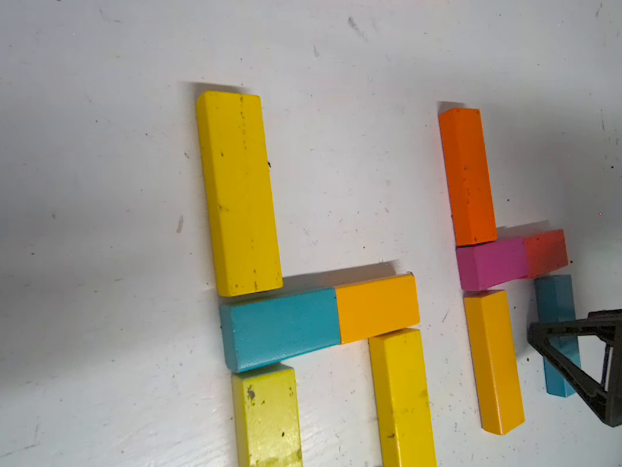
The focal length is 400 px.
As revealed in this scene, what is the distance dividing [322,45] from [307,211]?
0.095 metres

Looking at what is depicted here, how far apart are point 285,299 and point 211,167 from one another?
0.069 m

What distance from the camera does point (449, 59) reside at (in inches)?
12.17

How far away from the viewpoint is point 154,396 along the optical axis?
0.553 feet

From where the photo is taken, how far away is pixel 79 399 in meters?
0.153

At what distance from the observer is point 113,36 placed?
0.587ft

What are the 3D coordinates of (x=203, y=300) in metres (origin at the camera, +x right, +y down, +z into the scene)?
(-0.052, 0.030, 0.186)

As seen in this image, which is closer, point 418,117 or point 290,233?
point 290,233

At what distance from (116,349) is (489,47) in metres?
0.341

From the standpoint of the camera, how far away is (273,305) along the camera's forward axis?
189mm

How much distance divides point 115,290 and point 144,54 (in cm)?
10.3

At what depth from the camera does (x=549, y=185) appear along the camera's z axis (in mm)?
367

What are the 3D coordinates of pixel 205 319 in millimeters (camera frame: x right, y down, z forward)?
(-51, 39, 185)

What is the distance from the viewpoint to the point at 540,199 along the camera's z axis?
0.357 m

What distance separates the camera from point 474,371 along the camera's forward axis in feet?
0.941

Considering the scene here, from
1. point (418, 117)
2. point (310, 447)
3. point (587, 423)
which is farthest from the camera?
point (587, 423)

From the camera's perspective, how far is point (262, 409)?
0.181 metres

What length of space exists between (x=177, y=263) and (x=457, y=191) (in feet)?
0.655

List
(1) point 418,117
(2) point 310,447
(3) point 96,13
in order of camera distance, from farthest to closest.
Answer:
(1) point 418,117 → (2) point 310,447 → (3) point 96,13

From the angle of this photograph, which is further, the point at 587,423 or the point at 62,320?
the point at 587,423

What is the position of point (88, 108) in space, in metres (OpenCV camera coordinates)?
(-0.096, -0.050, 0.169)

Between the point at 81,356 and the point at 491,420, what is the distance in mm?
263

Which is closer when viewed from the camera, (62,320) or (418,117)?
(62,320)
